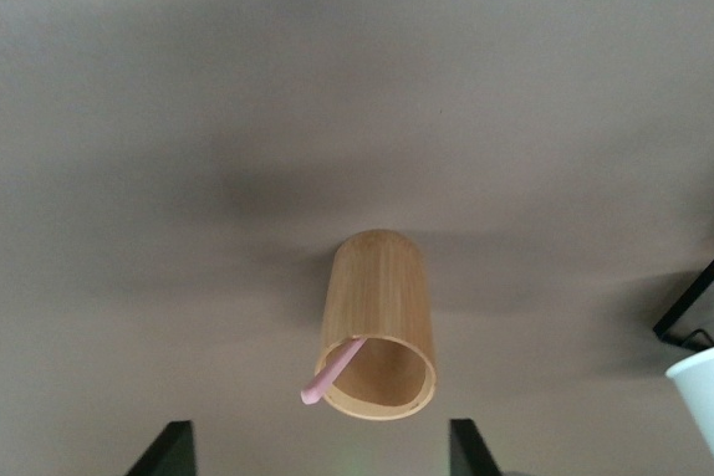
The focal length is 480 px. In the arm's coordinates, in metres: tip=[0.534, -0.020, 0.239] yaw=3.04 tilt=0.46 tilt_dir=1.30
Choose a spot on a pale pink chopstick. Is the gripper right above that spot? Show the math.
Pale pink chopstick: at (320, 383)
Going straight down, the gripper lands at: (363, 162)
Gap right in the picture ≈ -0.015 m
Gap up in the picture ≈ -0.066 m
Picture right, in the arm's axes = (cos(yaw), sin(yaw)) = (cos(3.04), sin(3.04)) = (-0.995, 0.101)
Picture up, in the arm's axes = (-sin(yaw), cos(yaw)) = (-0.101, -0.995)
Move = gap right × picture right + gap up × picture up = -0.015 × (-0.995, 0.101) + (-0.066) × (-0.101, -0.995) = (0.022, 0.064) m
New position = tip + move = (0.534, -0.020) + (0.022, 0.064) = (0.556, 0.044) m
Length of the move = √(0.022² + 0.064²) = 0.068 m
Lined up (within 0.02 m)? 0.068 ≥ 0.02, so no
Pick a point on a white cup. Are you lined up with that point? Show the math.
White cup: at (713, 379)
Going straight down, the gripper lands at: (363, 162)
Gap right in the picture ≈ 0.244 m
Gap up in the picture ≈ -0.111 m
Picture right, in the arm's axes = (cos(yaw), sin(yaw)) = (cos(3.04), sin(3.04)) = (-0.995, 0.101)
Picture up, in the arm's axes = (-sin(yaw), cos(yaw)) = (-0.101, -0.995)
Move = gap right × picture right + gap up × picture up = 0.244 × (-0.995, 0.101) + (-0.111) × (-0.101, -0.995) = (-0.232, 0.135) m
New position = tip + move = (0.534, -0.020) + (-0.232, 0.135) = (0.302, 0.115) m
Length of the move = √((-0.232)² + 0.135²) = 0.268 m
Lined up (within 0.02 m)? 0.268 ≥ 0.02, so no
